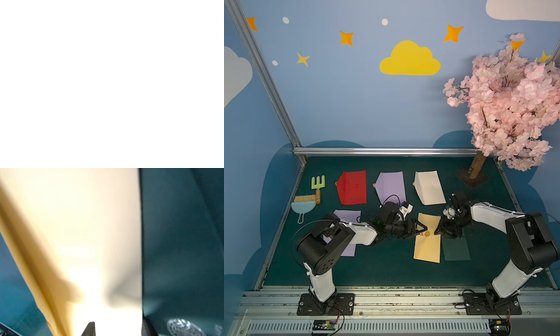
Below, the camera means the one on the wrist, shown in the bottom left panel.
- Does the dark green envelope near (197, 263) lie closer than 4 inches to the tips of the claw?
- Yes
